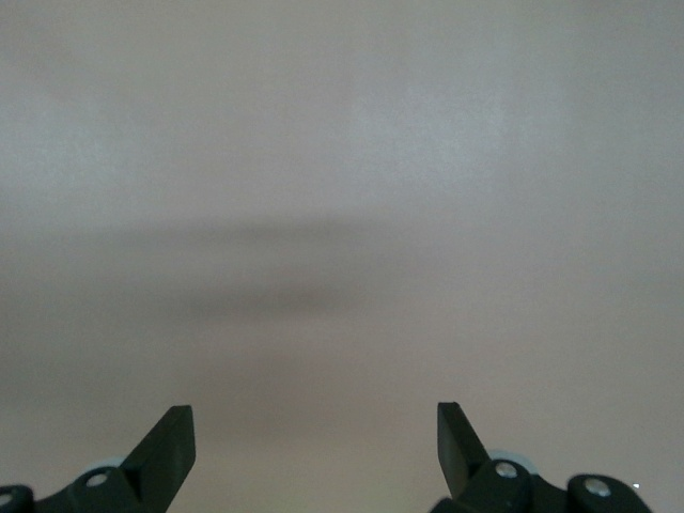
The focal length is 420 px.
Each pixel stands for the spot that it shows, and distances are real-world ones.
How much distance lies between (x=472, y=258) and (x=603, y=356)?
23.8 cm

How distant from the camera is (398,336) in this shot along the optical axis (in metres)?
0.593

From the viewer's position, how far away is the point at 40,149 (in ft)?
1.862

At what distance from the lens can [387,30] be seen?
0.514 meters

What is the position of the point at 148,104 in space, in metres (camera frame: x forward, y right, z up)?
(0.548, -0.262, 0.206)

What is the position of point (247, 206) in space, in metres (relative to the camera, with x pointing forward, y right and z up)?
(0.568, -0.133, 0.071)

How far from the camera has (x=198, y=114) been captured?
0.547 meters

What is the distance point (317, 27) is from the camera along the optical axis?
0.517 m

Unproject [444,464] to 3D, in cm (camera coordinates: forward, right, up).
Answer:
(14.0, 3.4, -7.0)

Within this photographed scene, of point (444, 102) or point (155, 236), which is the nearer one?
point (444, 102)

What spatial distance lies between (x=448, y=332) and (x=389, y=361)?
0.094 metres

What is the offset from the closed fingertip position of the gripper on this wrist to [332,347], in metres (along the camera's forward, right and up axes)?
(0.438, -0.006, -0.071)

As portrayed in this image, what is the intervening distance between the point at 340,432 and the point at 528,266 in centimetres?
36.8

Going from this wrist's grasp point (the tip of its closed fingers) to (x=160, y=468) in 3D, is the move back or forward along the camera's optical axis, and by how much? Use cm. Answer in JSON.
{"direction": "back", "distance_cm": 4.1}

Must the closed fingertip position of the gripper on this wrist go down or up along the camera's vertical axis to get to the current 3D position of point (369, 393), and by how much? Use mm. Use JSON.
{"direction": "down", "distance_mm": 142}

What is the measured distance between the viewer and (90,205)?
580mm

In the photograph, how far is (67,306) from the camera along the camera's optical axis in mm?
612

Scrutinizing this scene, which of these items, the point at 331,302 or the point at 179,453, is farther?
the point at 331,302

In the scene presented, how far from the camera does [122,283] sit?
60.0 centimetres

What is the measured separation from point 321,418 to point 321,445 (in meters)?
0.046

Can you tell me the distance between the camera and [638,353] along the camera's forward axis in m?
0.579

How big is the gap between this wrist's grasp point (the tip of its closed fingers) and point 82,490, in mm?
83

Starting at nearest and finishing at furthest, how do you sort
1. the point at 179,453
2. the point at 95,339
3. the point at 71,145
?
the point at 179,453 < the point at 71,145 < the point at 95,339

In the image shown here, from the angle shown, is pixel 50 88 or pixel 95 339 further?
pixel 95 339

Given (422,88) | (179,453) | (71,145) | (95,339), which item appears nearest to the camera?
(179,453)

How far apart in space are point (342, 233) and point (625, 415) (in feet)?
1.612

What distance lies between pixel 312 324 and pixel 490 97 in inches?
15.16
